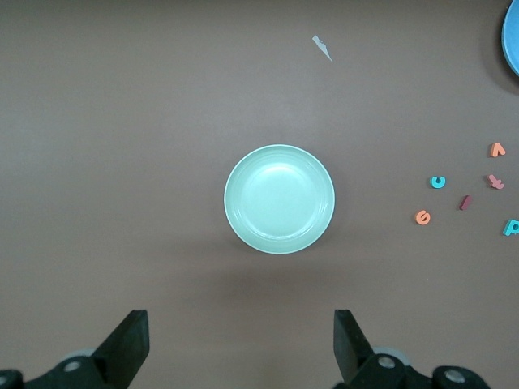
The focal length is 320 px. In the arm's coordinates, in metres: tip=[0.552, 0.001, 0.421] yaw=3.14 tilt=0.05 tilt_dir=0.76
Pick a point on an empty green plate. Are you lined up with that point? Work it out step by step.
Empty green plate: pixel (280, 198)
Where the gripper would land: (265, 203)
Offset right in the image ≈ 0.027 m
Offset up in the image ≈ 0.007 m
Image right, in the arm's axes = (cos(yaw), sin(yaw)) = (cos(3.14), sin(3.14)) = (-1.000, 0.002)
Image up, in the arm's axes = (-sin(yaw), cos(yaw)) = (-0.002, -1.000)
Move = offset right × image right + offset up × image up = 0.027 × (-1.000, 0.002) + 0.007 × (-0.002, -1.000) = (-0.027, -0.007) m
Goal = tip + move = (0.552, 0.001) + (-0.027, -0.007) = (0.525, -0.006) m
Length of the move = √((-0.027)² + (-0.007)²) = 0.028 m
Lined up (within 0.02 m)? 0.028 ≥ 0.02, so no
